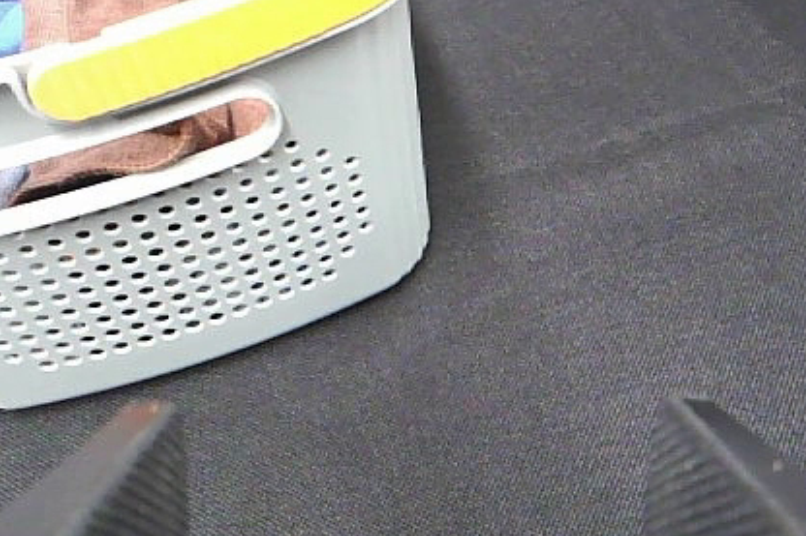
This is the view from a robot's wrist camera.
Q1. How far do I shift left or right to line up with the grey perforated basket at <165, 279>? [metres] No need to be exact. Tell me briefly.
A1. About 0.10 m to the left, I think.

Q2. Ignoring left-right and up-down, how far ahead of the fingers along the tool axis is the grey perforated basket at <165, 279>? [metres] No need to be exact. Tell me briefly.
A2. About 0.25 m along the axis.

